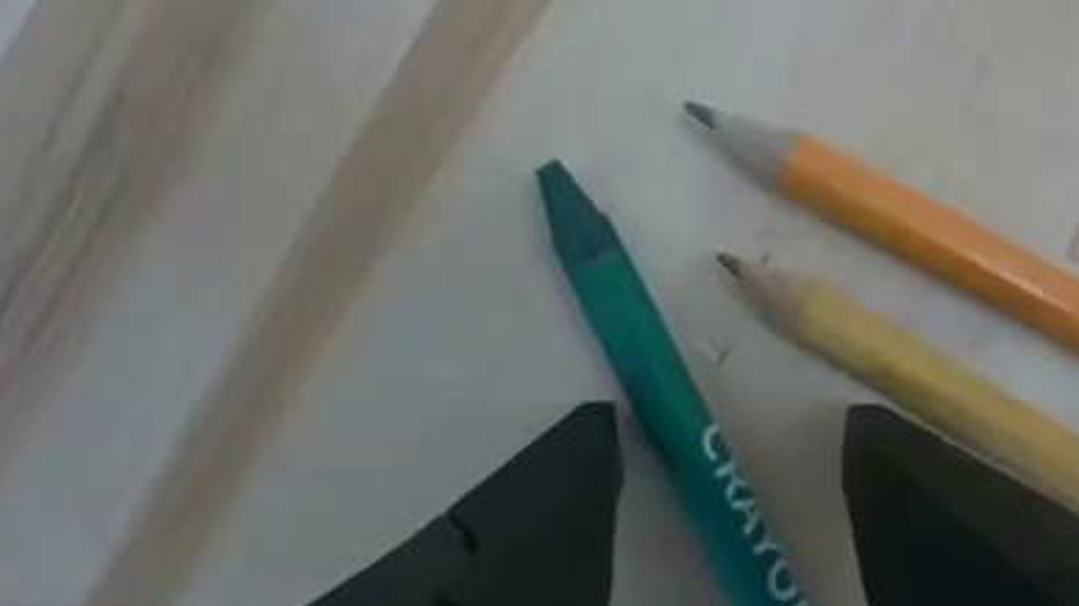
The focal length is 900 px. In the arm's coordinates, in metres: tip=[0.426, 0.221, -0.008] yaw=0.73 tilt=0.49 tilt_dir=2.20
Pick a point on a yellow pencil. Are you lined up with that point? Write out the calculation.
Yellow pencil: at (1066, 468)
Going straight down, the gripper lands at: (729, 436)
Gap right in the picture ≈ 0.044 m
Gap up in the picture ≈ -0.005 m
Picture right, in the arm's axes = (cos(yaw), sin(yaw)) = (cos(0.73), sin(0.73)) = (0.745, 0.667)
Picture up, in the arm's axes = (-sin(yaw), cos(yaw)) = (-0.667, 0.745)
Move = gap right * picture right + gap up * picture up = 0.044 * (0.745, 0.667) + (-0.005) * (-0.667, 0.745) = (0.036, 0.026) m
Goal = tip + move = (0.426, 0.221) + (0.036, 0.026) = (0.462, 0.247) m
Distance to move = sqrt(0.036^2 + 0.026^2) = 0.044 m
Lined up (within 0.02 m)? 0.044 >= 0.02, so no
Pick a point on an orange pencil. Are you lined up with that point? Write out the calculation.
Orange pencil: at (955, 248)
Going straight down, the gripper lands at: (729, 436)
Gap right in the picture ≈ 0.030 m
Gap up in the picture ≈ 0.023 m
Picture right, in the arm's axes = (cos(yaw), sin(yaw)) = (cos(0.73), sin(0.73)) = (0.745, 0.667)
Picture up, in the arm's axes = (-sin(yaw), cos(yaw)) = (-0.667, 0.745)
Move = gap right * picture right + gap up * picture up = 0.030 * (0.745, 0.667) + 0.023 * (-0.667, 0.745) = (0.007, 0.037) m
Goal = tip + move = (0.426, 0.221) + (0.007, 0.037) = (0.433, 0.258) m
Distance to move = sqrt(0.007^2 + 0.037^2) = 0.038 m
Lined up (within 0.02 m)? 0.038 >= 0.02, so no
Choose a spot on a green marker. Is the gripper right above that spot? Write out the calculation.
Green marker: at (621, 309)
Going straight down, the gripper lands at: (729, 436)
Gap right in the picture ≈ -0.013 m
Gap up in the picture ≈ 0.016 m
Picture right, in the arm's axes = (cos(yaw), sin(yaw)) = (cos(0.73), sin(0.73)) = (0.745, 0.667)
Picture up, in the arm's axes = (-sin(yaw), cos(yaw)) = (-0.667, 0.745)
Move = gap right * picture right + gap up * picture up = -0.013 * (0.745, 0.667) + 0.016 * (-0.667, 0.745) = (-0.020, 0.003) m
Goal = tip + move = (0.426, 0.221) + (-0.020, 0.003) = (0.406, 0.224) m
Distance to move = sqrt((-0.020)^2 + 0.003^2) = 0.02022 m
Lined up (within 0.02 m)? 0.02022 >= 0.02, so no
